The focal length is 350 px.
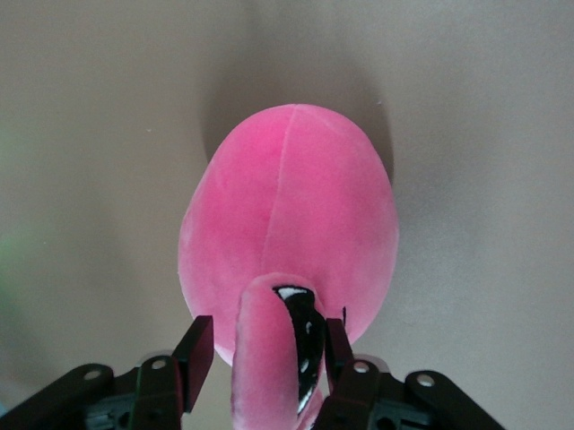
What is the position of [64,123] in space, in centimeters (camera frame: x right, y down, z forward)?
(-21.3, -9.0, 32.5)

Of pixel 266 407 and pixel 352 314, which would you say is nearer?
pixel 266 407

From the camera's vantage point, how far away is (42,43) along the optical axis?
29.0cm

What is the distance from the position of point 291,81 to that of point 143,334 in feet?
1.258

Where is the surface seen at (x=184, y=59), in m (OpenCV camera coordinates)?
(-0.079, -0.120, 0.260)

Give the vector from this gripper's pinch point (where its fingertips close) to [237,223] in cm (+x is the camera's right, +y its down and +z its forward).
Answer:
(-1.6, -6.0, 1.2)

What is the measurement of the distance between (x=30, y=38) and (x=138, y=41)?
107 millimetres

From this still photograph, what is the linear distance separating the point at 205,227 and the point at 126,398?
0.323ft

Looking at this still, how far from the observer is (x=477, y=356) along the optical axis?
31.1 cm

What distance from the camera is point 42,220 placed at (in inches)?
15.99

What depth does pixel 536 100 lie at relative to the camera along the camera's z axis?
0.206 meters

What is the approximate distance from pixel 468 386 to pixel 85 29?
46.1 centimetres

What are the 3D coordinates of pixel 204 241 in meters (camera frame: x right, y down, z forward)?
(-0.046, 0.012, 0.188)

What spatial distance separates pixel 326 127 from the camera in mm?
201

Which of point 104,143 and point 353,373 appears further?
point 104,143

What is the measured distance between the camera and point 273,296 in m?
0.133

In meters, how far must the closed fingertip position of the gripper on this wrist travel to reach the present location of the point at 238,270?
0.040

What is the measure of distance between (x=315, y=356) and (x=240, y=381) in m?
0.036

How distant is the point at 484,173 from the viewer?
0.235m

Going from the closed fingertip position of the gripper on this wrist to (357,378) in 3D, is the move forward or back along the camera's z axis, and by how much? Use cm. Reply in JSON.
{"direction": "back", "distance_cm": 5.5}

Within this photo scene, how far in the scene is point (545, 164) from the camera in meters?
0.221

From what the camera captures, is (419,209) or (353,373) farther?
(419,209)

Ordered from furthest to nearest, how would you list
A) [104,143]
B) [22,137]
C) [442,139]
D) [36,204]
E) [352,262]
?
1. [36,204]
2. [22,137]
3. [104,143]
4. [442,139]
5. [352,262]

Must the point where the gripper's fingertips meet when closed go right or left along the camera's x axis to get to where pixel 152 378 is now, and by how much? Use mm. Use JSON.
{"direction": "left", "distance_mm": 33}

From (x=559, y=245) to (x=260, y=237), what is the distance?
21.8 cm

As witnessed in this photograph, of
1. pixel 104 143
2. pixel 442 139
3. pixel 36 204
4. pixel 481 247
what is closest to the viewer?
pixel 442 139

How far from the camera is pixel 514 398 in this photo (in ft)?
1.056
